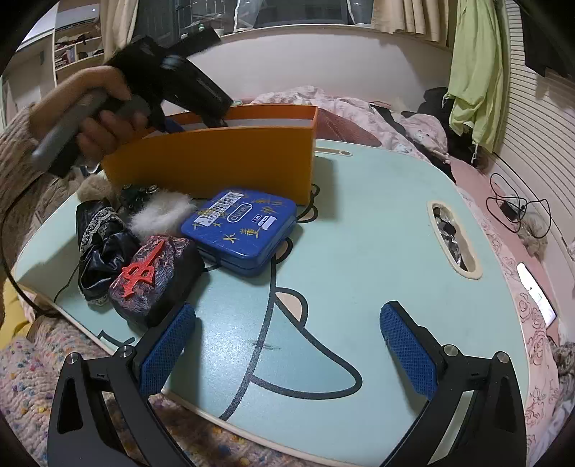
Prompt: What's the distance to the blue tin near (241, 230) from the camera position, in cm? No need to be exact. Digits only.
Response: 13

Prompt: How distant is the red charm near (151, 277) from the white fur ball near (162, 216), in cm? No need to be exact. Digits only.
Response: 6

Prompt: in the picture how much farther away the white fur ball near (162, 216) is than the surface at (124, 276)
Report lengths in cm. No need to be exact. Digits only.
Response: 4

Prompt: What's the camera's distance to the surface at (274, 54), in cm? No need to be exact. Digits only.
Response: 103

